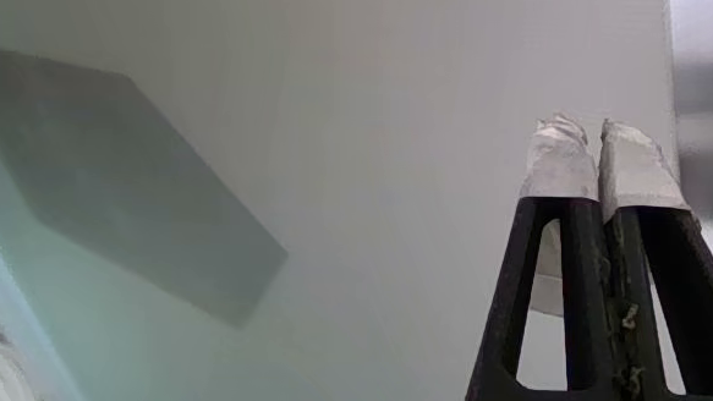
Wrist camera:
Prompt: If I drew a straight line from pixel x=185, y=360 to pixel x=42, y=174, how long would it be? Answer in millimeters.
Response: Estimated: 148 mm.

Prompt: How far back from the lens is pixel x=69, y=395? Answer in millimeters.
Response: Around 688 mm.

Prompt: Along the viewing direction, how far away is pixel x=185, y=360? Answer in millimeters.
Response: About 566 mm.

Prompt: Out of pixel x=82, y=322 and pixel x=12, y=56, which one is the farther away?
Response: Pixel x=82, y=322 lies farther out.

